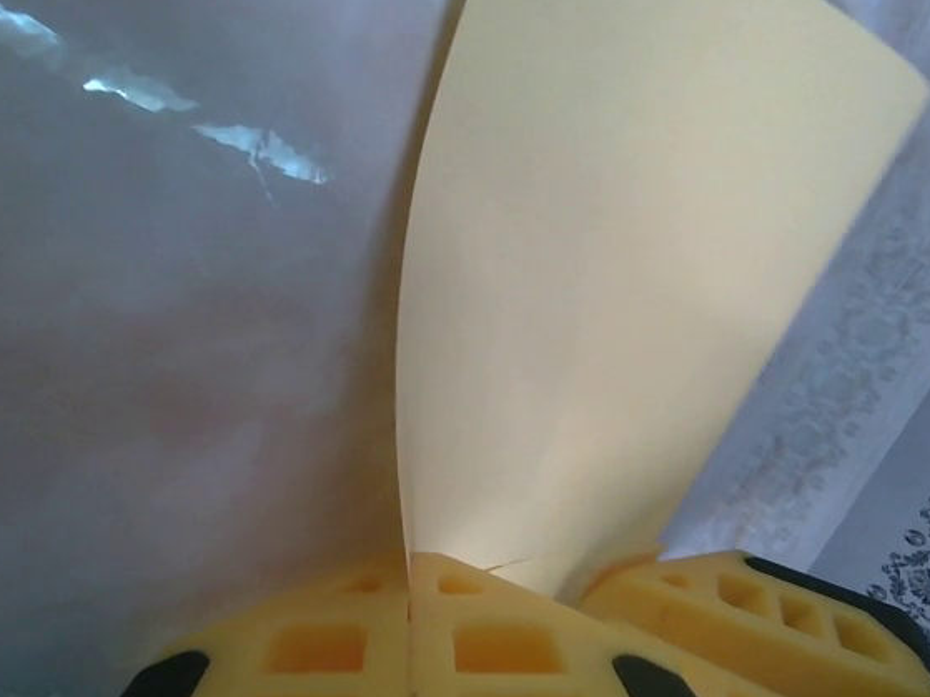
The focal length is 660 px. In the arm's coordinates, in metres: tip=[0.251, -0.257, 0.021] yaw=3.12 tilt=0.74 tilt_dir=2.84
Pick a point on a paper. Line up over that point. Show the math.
Paper: pixel (666, 130)
Spot straight below the gripper: (378, 550)
Gap right in the picture ≈ 0.054 m
Gap up in the picture ≈ 0.052 m
Picture right, in the arm's axes = (cos(yaw), sin(yaw)) = (cos(3.12), sin(3.12)) = (-1.000, 0.022)
Picture up, in the arm's axes = (-sin(yaw), cos(yaw)) = (-0.022, -1.000)
Move = gap right × picture right + gap up × picture up = 0.054 × (-1.000, 0.022) + 0.052 × (-0.022, -1.000) = (-0.055, -0.051) m
Target = tip + move = (0.251, -0.257) + (-0.055, -0.051) = (0.196, -0.308) m
Distance to move = √((-0.055)² + (-0.051)²) = 0.075 m
Lined up before moving (within 0.02 m)? 0.075 ≥ 0.02, so no
